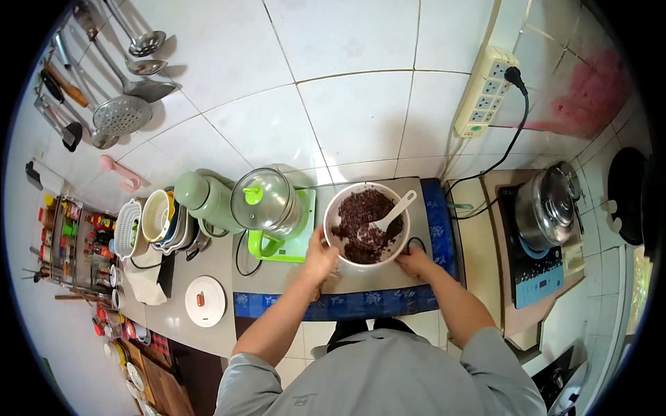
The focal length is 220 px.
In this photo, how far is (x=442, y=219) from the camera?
24.54 inches

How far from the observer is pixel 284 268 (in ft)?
2.108

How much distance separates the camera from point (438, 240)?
1.959 feet

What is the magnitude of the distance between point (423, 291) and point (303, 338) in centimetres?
99.3

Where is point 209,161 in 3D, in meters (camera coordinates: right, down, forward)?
(-0.365, -0.138, 0.551)

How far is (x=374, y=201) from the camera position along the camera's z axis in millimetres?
535

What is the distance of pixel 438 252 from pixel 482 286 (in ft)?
0.718

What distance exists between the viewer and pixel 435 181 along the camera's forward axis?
0.663 meters

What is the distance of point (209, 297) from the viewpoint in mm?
607

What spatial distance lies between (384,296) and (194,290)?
0.651 meters

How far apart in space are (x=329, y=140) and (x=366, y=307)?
46.5 centimetres

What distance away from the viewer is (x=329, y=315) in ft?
1.894

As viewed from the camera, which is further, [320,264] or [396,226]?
[396,226]

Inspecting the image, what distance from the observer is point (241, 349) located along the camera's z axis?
0.288 m

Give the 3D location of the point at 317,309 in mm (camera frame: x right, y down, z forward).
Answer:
(-44, 302, 586)

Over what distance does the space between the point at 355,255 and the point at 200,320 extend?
0.581 metres

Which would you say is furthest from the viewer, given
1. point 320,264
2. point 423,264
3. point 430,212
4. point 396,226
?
point 430,212

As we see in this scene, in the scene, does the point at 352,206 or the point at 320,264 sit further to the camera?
the point at 352,206

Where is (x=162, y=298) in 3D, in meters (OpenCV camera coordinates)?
(-0.666, 0.357, 0.590)

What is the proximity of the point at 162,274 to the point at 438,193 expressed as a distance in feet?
3.452

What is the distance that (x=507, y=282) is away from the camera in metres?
0.494

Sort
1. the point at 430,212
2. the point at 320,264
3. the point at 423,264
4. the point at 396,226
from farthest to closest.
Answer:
1. the point at 430,212
2. the point at 396,226
3. the point at 423,264
4. the point at 320,264

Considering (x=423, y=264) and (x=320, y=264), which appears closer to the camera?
(x=320, y=264)
